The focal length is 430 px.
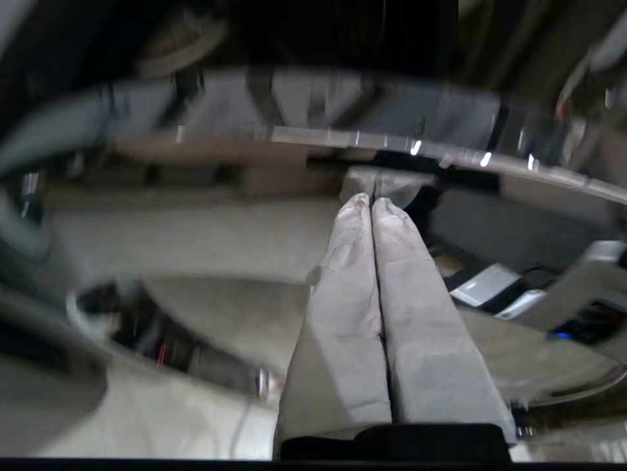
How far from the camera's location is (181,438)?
83.9 cm

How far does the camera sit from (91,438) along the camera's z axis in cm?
82.2

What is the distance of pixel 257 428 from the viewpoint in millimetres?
862

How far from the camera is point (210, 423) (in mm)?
855
